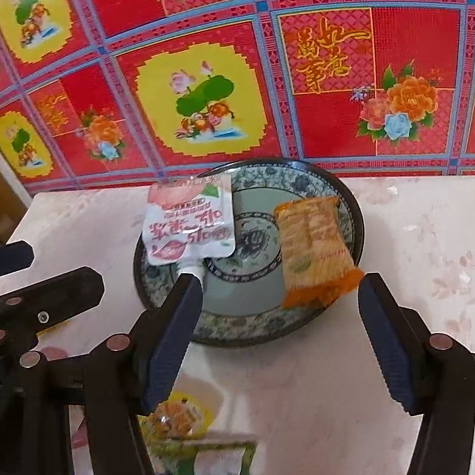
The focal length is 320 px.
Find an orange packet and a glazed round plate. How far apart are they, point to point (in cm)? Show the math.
Orange packet: pixel (317, 264), depth: about 17.7 cm
Glazed round plate: pixel (244, 284), depth: about 21.6 cm
Gap in the image plane: about 5.1 cm
Depth gap = 21.6 - 17.7 = 3.9 cm
Distance = sqrt(gap in the image plane^2 + depth gap^2) = sqrt(5.1^2 + 3.9^2) = 6.4 cm
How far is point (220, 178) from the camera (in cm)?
25.1
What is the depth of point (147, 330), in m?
0.079
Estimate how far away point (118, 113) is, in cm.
27.7
